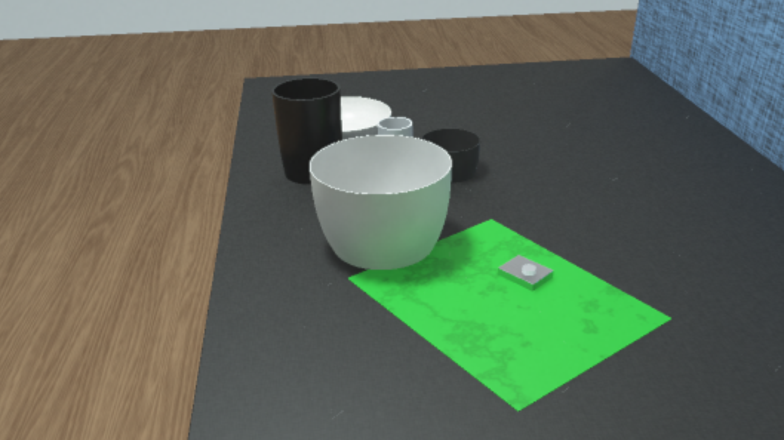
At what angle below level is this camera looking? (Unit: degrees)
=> 29 deg
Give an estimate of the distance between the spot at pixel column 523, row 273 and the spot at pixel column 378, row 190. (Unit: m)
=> 0.317 meters
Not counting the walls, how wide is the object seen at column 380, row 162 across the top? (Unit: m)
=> 0.217 meters
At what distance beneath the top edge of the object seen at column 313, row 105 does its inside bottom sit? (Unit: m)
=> 0.166 meters
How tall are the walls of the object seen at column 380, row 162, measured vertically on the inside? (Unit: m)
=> 0.139 meters
